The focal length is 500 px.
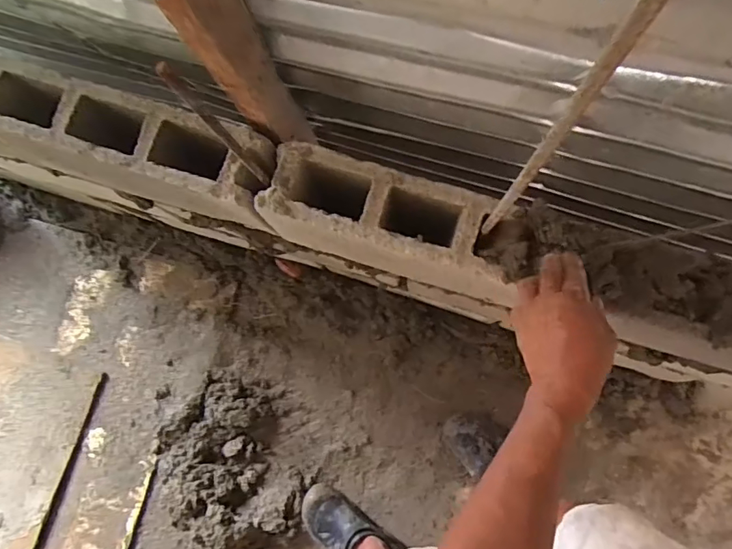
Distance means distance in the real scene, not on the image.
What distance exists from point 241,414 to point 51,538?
54.5 centimetres

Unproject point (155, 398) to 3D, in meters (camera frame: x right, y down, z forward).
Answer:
(-0.515, 0.306, 1.226)

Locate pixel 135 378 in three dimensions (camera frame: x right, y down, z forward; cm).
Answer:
(-56.8, 25.8, 123.4)

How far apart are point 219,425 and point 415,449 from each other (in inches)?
18.28

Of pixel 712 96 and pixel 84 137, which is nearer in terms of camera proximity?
pixel 712 96

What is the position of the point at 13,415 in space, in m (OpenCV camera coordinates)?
(-0.860, 0.346, 1.227)

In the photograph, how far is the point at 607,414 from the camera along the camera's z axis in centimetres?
113.6

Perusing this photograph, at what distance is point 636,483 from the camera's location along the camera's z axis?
3.649ft

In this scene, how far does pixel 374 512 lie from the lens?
116.4 cm

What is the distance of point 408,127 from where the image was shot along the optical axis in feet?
2.190

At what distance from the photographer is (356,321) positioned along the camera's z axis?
49.13 inches

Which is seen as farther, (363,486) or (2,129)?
(363,486)

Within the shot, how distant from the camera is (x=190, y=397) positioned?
1.221 metres

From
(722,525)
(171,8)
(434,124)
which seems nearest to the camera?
(171,8)

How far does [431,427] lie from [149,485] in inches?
27.72

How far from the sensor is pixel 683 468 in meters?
1.113

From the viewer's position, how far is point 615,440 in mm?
1131

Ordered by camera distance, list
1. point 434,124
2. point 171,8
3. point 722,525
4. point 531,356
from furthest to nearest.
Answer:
point 722,525
point 434,124
point 531,356
point 171,8

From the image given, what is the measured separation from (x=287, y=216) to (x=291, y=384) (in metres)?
0.722

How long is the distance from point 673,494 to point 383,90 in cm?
111.6

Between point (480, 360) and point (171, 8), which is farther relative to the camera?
point (480, 360)

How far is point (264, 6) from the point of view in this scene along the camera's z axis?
0.485 metres

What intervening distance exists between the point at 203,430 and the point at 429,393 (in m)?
0.541
